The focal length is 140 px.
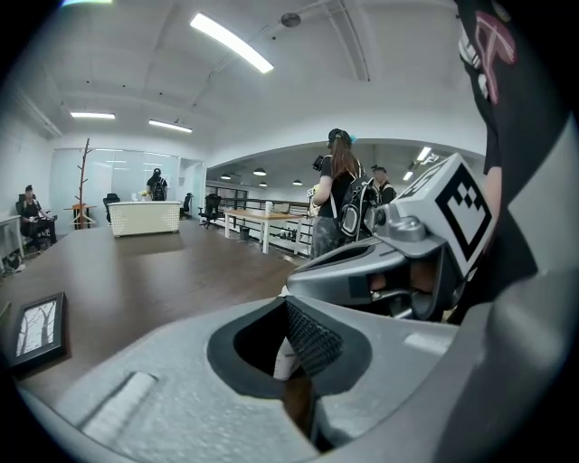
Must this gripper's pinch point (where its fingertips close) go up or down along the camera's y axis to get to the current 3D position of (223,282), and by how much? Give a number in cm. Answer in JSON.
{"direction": "down", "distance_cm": 6.0}

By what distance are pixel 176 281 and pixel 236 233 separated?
139.36 inches

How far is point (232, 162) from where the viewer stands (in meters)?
3.699

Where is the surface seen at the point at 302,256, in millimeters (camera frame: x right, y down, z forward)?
(297, 510, 2557)

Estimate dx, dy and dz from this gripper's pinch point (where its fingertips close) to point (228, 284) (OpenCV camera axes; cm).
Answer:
(-13.1, 6.2, 15.3)

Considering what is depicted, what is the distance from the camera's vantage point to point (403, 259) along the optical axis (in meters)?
0.077

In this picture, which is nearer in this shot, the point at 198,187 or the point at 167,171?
the point at 167,171

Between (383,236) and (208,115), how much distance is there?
5.253m

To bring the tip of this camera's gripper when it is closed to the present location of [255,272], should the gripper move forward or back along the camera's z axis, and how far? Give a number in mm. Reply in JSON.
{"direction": "forward", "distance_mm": 216}

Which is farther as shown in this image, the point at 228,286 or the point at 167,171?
the point at 167,171

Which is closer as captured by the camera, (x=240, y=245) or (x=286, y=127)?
(x=240, y=245)

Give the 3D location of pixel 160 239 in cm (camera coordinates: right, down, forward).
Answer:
(-52.7, 4.0, 45.0)

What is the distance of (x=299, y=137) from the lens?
7.688 ft

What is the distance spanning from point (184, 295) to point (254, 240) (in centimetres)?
300.7

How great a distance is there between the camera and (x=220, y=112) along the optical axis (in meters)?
3.073

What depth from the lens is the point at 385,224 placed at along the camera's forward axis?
0.384 feet

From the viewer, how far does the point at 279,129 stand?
2561mm

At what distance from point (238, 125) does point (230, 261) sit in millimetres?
4357

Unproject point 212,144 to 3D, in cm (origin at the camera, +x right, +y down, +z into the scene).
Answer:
(-269.1, -308.3, 409.5)

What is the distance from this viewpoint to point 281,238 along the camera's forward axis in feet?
11.139

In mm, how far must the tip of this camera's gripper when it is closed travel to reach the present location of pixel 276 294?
162

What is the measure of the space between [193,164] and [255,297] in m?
5.749

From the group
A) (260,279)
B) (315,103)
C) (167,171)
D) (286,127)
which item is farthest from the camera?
(167,171)

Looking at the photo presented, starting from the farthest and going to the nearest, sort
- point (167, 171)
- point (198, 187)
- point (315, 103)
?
point (198, 187), point (167, 171), point (315, 103)

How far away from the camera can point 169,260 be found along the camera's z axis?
12.05 inches

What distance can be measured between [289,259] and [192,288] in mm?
2199

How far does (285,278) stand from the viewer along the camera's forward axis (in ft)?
1.022
